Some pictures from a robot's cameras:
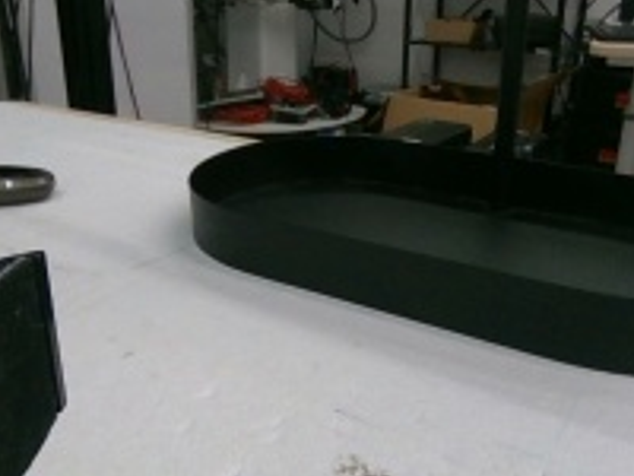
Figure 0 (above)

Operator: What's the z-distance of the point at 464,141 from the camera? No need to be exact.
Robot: 2.0 m
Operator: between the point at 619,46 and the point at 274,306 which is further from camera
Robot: the point at 619,46
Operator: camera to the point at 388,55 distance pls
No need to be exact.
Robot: 3.5 m
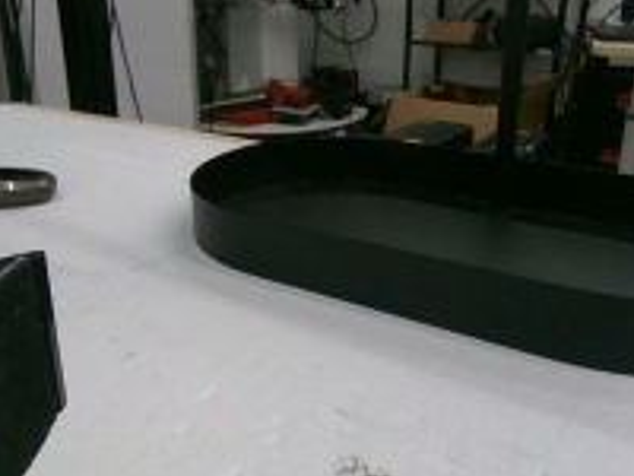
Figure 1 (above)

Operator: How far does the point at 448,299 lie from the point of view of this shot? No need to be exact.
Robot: 0.3 m
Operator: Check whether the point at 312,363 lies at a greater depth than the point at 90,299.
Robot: no
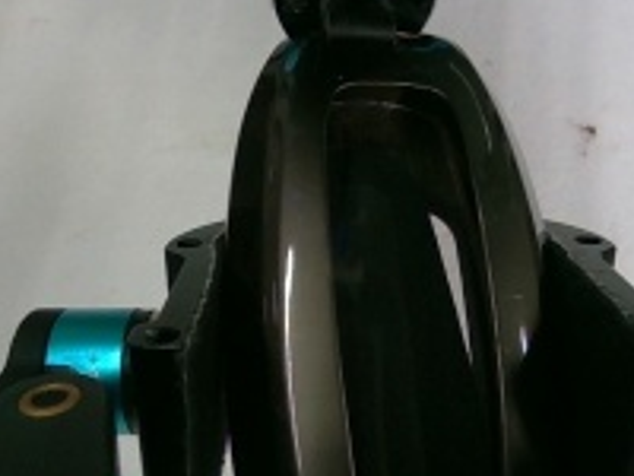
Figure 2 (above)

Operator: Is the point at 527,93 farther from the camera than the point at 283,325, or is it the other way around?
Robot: the point at 527,93
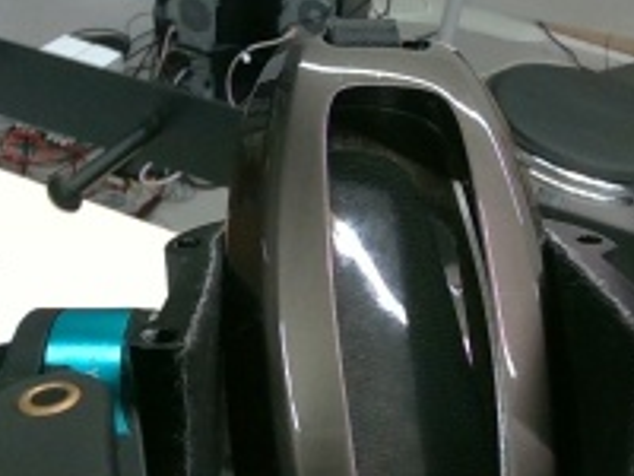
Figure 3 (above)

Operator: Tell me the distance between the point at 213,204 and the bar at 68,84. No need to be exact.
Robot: 1.3 m
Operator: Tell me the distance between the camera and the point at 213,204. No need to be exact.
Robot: 1.5 m
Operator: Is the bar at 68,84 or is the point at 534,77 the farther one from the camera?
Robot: the point at 534,77
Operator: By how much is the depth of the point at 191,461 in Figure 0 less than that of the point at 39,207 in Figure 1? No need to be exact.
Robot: 0.2 m
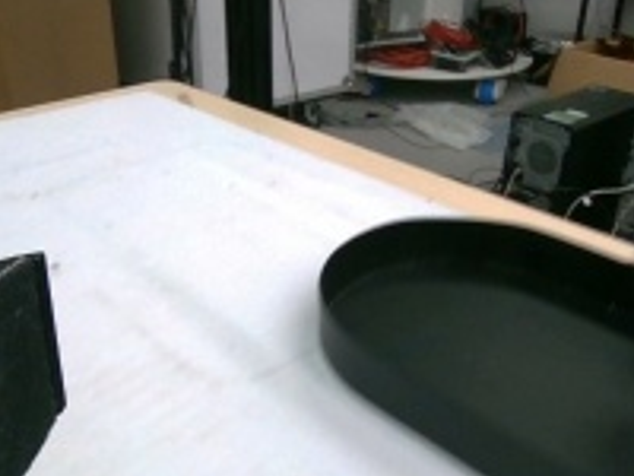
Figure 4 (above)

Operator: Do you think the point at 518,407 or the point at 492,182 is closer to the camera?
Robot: the point at 518,407
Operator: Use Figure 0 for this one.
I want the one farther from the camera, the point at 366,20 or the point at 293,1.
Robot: the point at 366,20
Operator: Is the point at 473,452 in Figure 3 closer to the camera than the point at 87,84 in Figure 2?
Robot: yes
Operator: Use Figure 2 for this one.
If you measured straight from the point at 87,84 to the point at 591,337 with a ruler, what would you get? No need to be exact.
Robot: 0.2 m
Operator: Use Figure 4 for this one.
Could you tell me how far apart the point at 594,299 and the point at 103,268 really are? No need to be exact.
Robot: 0.3 m
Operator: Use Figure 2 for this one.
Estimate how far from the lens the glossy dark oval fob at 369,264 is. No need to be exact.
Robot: 0.1 m
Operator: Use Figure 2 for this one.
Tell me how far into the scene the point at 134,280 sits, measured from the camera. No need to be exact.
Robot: 0.2 m
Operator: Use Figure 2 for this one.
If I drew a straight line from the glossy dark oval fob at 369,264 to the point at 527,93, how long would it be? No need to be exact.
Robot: 0.2 m
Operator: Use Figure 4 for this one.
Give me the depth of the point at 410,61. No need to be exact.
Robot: 3.0 m
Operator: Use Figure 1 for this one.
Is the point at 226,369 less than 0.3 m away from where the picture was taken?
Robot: yes
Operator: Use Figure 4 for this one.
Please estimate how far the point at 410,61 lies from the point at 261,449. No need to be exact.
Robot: 2.9 m
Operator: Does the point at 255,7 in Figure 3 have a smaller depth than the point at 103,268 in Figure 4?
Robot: no
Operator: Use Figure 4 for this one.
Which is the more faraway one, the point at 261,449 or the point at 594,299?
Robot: the point at 594,299
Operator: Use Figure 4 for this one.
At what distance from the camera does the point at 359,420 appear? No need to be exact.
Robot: 0.3 m
